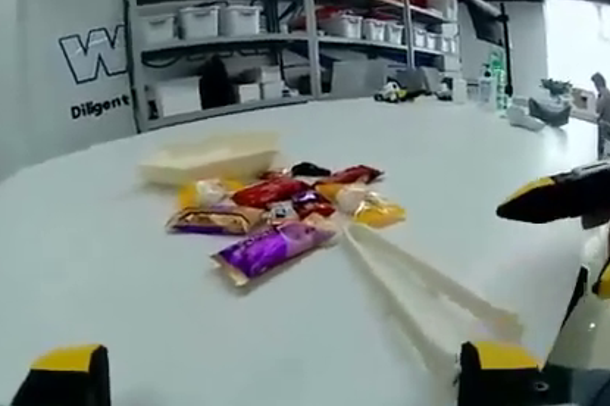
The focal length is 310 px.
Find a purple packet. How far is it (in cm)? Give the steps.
Position in the image: (263, 252)
Edge pixels: (265, 230), (282, 262)
Span in pixels = sqrt((282 - 265)^2 + (262 - 230)^2) = 36 px
Actual span ≈ 2.5 cm
Distance from the camera = focal length * actual span / span in pixels = 310 * 2.5 / 36 = 21.5 cm
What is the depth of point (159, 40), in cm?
186.2
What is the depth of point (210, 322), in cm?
16.1
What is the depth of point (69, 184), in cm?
47.6
